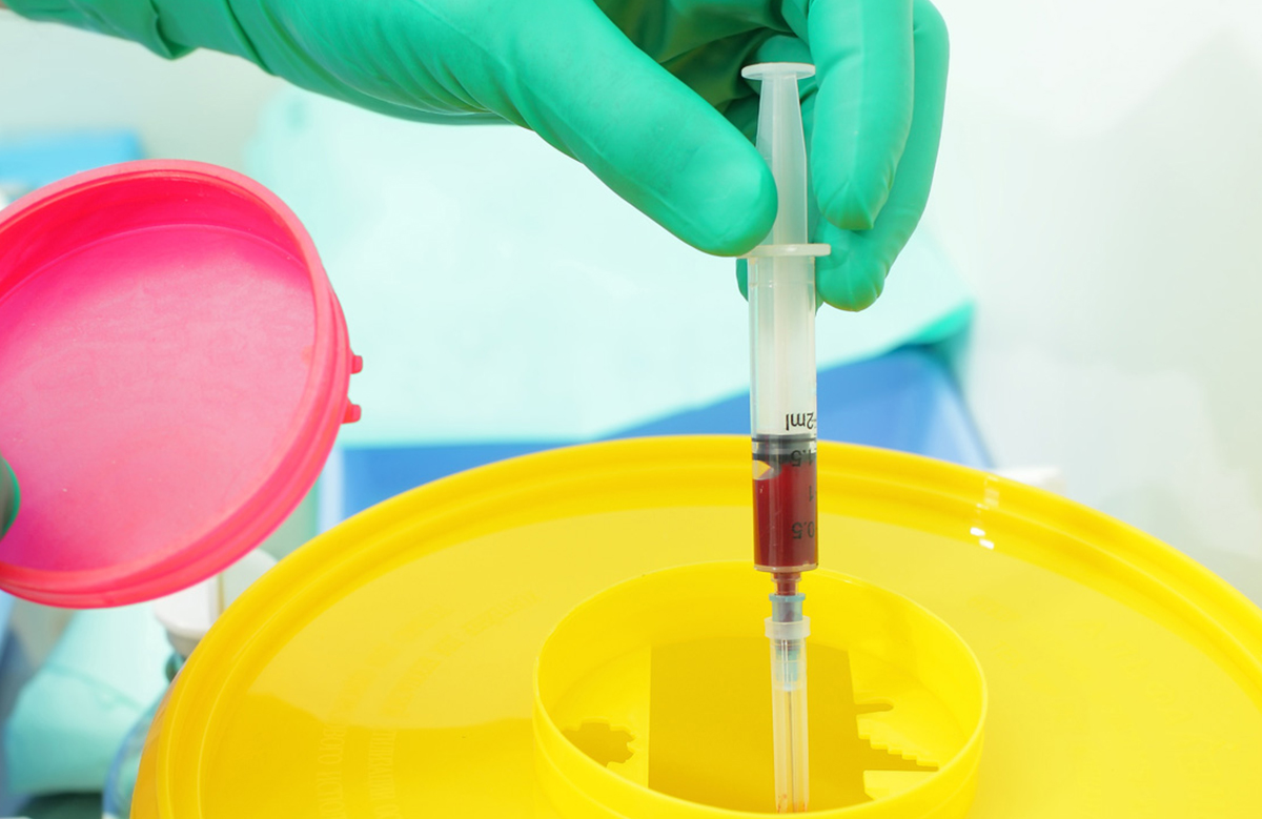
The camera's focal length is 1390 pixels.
I'd like the distance from the camera to the syringe. Report lengths in cm. Just the number.
23.5

I'd like the distance from the camera to pixel x=1050, y=636. Report lengths in cm. Just the number.
23.2

I'd like the distance from the camera to pixel x=552, y=7. Report lengths in cm. Just the number.
23.2

I'd like the distance from the camera to pixel x=733, y=95. Report lengths in cm. Just the number.
30.1

I'd like the distance from the camera to pixel x=399, y=550. Report lengths in cm. Just the number.
25.8

I need the actual distance from pixel x=733, y=95 to the syringe at x=787, y=416, not the on-screen one. Report lengths in cm. Just the number.
9.6

